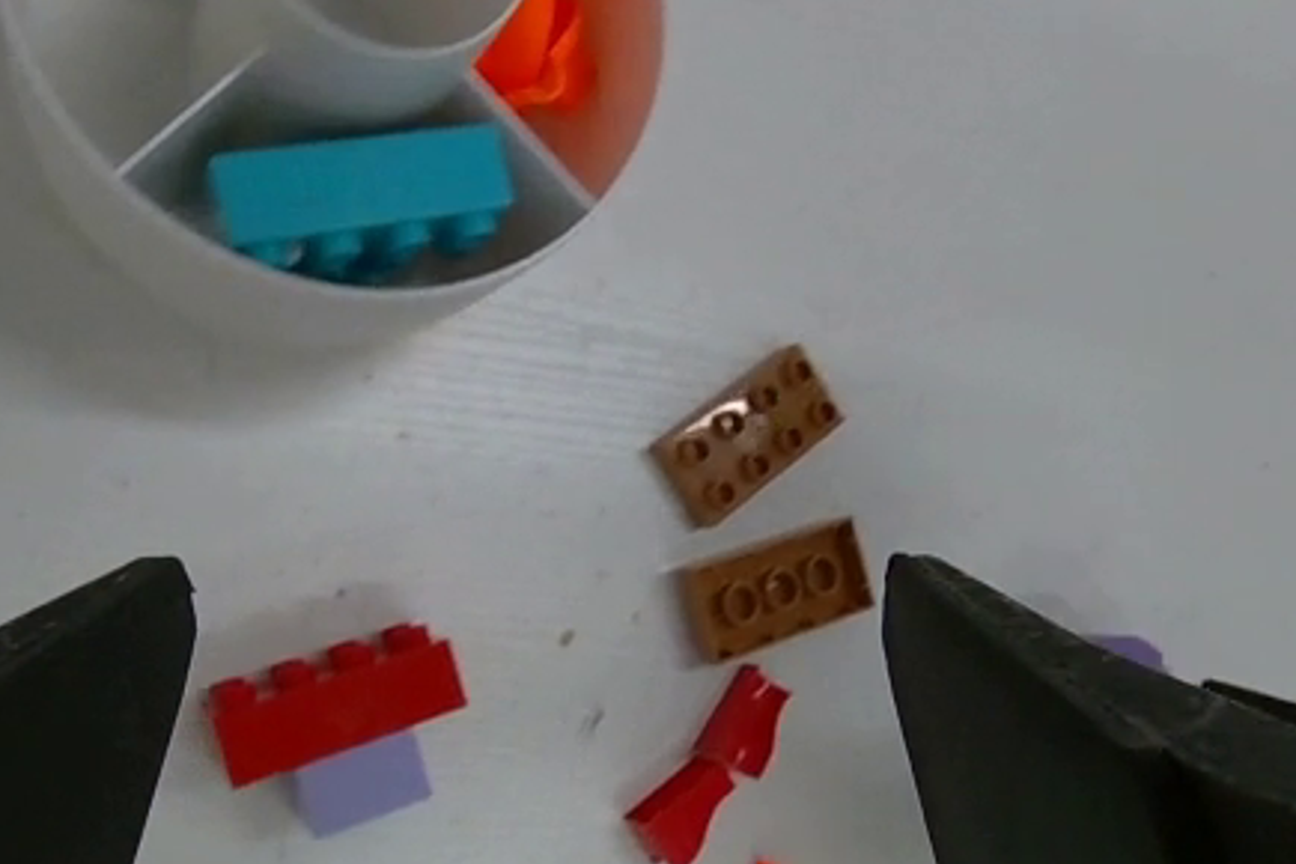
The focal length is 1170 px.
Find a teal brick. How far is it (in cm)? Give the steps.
Position in the image: (361, 198)
Opposite edges: (220, 226), (513, 194)
Apparent span = √((513 - 220)² + (226 - 194)²) = 295 px
Physical span ≈ 6.5 cm
Distance from the camera = focal length · physical span / apparent span = 1170 · 6.5 / 295 = 25.8 cm
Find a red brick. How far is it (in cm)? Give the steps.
Position in the image: (335, 701)
Opposite edges: (218, 740), (458, 660)
Apparent span = √((458 - 218)² + (740 - 660)²) = 253 px
Physical span ≈ 6.4 cm
Distance from the camera = focal length · physical span / apparent span = 1170 · 6.4 / 253 = 29.6 cm
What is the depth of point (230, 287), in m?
0.25
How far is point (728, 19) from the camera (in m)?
0.40
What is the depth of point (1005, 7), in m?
0.46
